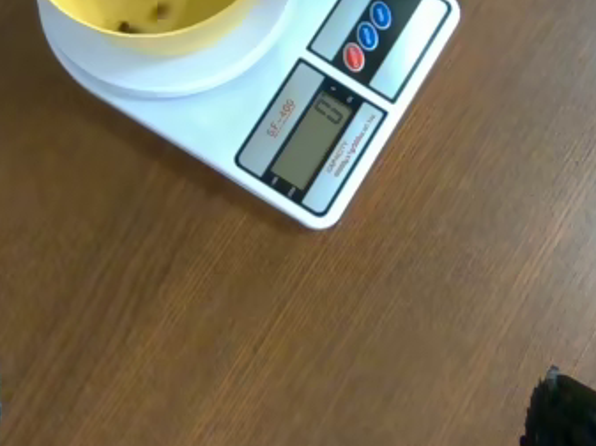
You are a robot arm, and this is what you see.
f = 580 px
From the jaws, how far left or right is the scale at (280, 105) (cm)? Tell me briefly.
Roughly 0.5 centimetres right for the scale.
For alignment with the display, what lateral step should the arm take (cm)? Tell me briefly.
Estimate: 1.5 centimetres right.
